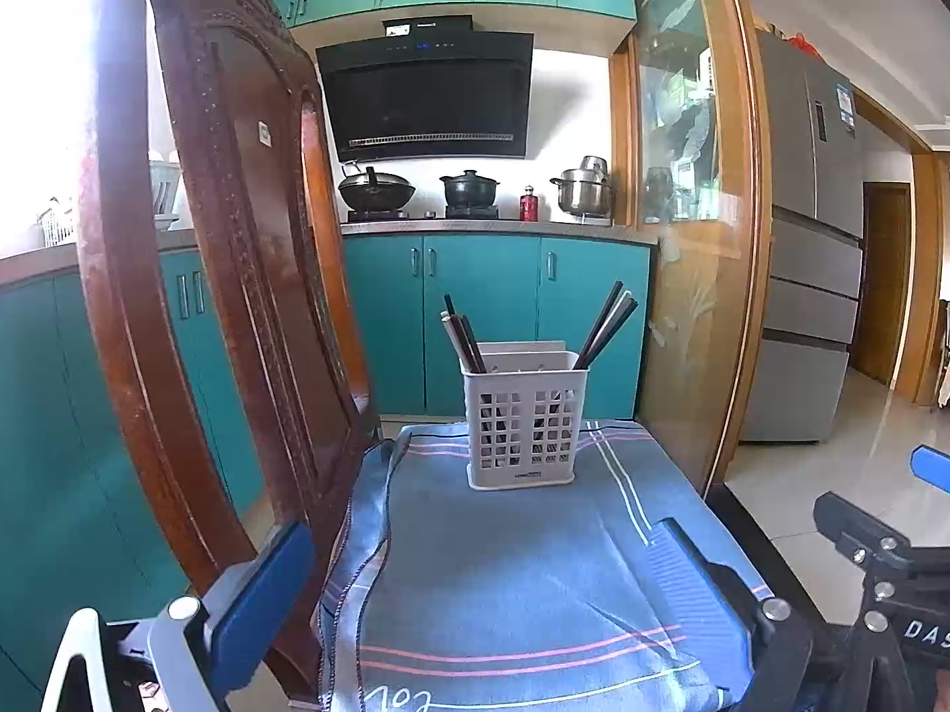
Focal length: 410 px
Question: With the gripper opened to 30cm, will the white slotted utensil basket located at (523, 409) fit between the fingers?
Answer: yes

Question: Depth-wise, the blue cloth located at (542, 621) or the white slotted utensil basket located at (523, 409): which comes first?
Answer: the blue cloth

